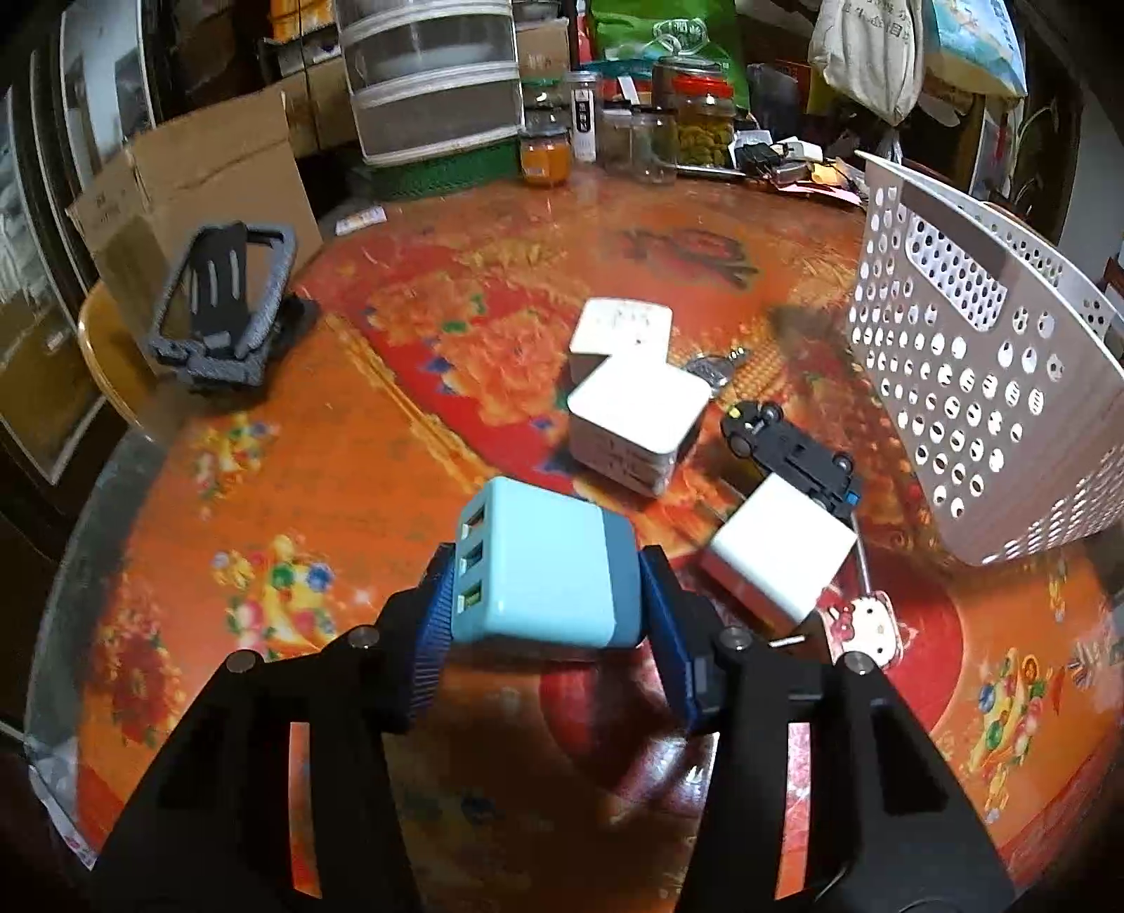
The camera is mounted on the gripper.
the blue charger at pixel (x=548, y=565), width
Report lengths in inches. 1.9
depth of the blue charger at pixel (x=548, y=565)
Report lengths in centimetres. 9.5
